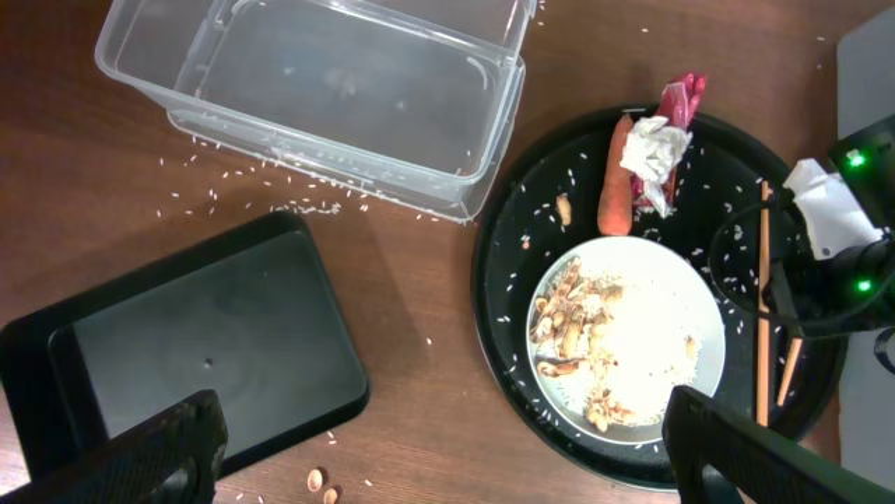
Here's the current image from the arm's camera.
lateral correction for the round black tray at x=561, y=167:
right
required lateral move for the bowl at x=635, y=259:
right
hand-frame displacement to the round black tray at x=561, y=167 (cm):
11 to the right, then 5 down, then 37 forward
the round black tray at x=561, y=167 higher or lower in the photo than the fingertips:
higher
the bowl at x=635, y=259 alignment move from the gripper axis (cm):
18 to the right, then 12 down
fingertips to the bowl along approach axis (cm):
31
